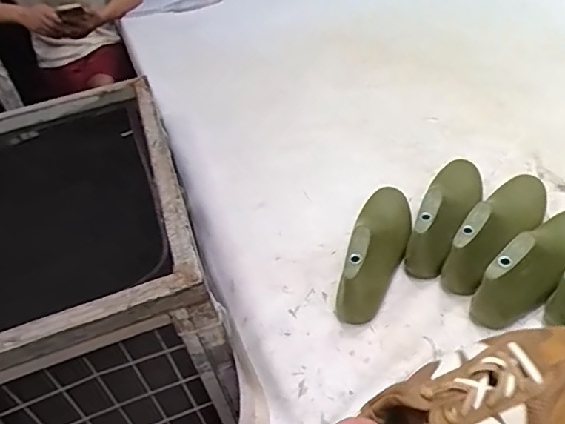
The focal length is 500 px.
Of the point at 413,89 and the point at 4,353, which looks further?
the point at 413,89

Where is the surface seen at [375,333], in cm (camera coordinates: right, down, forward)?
(11.8, 15.3, 62.7)

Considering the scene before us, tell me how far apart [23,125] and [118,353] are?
1.978ft

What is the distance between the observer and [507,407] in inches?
14.54

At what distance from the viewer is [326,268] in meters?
0.72

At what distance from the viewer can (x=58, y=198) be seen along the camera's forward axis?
124.8 centimetres

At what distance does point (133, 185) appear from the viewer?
49.63 inches

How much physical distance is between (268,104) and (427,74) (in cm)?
38.4

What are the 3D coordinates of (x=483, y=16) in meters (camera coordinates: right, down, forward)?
(0.596, -0.577, 1.448)

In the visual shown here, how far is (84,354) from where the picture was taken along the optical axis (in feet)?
2.01

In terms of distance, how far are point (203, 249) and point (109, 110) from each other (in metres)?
0.41

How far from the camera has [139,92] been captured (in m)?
1.01

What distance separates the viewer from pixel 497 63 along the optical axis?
1.14m

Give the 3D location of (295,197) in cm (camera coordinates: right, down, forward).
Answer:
(2.3, -2.5, 88.1)

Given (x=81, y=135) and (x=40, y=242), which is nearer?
(x=81, y=135)

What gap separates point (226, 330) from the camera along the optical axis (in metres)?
0.67

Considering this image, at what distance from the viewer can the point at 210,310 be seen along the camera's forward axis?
62.9 centimetres

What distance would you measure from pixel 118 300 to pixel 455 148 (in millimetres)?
629

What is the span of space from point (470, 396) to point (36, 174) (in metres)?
1.08

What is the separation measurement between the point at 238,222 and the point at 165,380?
0.889ft

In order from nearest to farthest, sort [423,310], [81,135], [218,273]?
1. [423,310]
2. [218,273]
3. [81,135]

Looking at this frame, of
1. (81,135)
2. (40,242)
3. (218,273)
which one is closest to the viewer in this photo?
(218,273)
